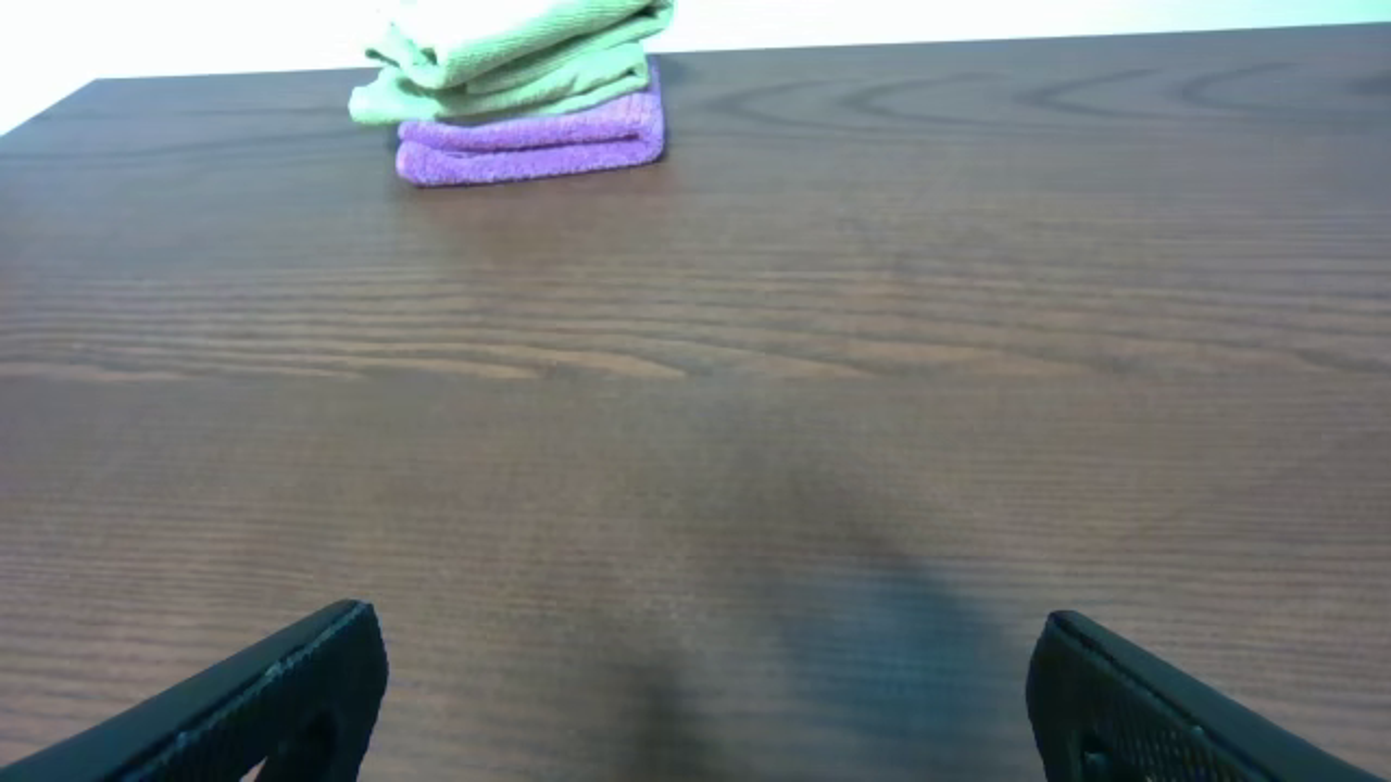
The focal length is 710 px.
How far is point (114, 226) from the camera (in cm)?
40.4
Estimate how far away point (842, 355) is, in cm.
28.9
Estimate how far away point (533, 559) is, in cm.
23.1
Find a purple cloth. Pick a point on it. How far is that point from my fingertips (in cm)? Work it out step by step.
Where the fingertips would meet: at (694, 642), depth ≈ 9.5 cm
Purple cloth: at (605, 137), depth ≈ 40.4 cm
Ahead = object depth - fingertip depth = 40.4 - 9.5 = 30.9 cm
Right of the fingertips ≈ -5.4 cm
Down from the fingertips ≈ -18.0 cm
Straight-line distance = √(ahead² + right² + down²) = √(30.9² + (-5.4)² + (-18.0)²) = 36.2 cm
